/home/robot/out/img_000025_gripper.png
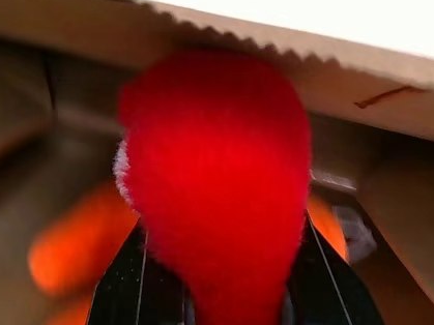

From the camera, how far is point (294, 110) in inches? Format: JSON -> {"result_in": 2.7}
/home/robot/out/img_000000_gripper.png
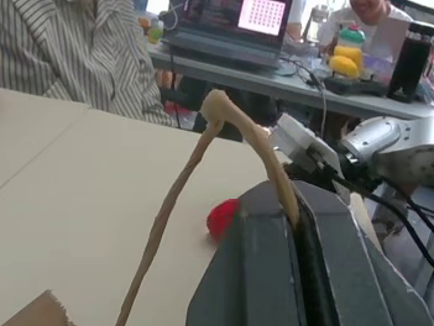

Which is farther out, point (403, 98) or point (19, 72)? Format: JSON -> {"result": "point (403, 98)"}
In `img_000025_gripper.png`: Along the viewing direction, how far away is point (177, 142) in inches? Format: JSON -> {"result_in": 2.5}
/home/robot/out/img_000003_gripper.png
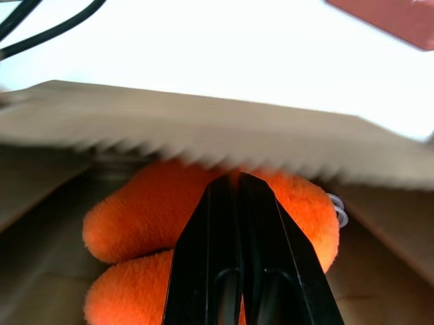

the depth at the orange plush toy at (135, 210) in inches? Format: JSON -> {"result_in": 4.0}
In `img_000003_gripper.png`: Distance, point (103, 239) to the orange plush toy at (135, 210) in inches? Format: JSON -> {"result_in": 0.6}
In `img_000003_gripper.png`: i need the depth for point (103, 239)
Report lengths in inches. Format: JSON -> {"result_in": 3.9}
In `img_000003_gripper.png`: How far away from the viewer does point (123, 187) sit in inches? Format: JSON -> {"result_in": 4.5}
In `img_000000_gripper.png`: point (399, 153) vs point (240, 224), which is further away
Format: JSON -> {"result": "point (399, 153)"}
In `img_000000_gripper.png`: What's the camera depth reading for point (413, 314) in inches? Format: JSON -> {"result_in": 2.4}
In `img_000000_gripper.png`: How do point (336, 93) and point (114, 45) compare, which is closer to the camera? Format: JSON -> {"result": "point (114, 45)"}
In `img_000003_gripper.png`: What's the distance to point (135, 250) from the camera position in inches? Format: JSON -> {"result_in": 3.9}
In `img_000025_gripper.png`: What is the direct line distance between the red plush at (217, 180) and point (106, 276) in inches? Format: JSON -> {"result_in": 0.9}
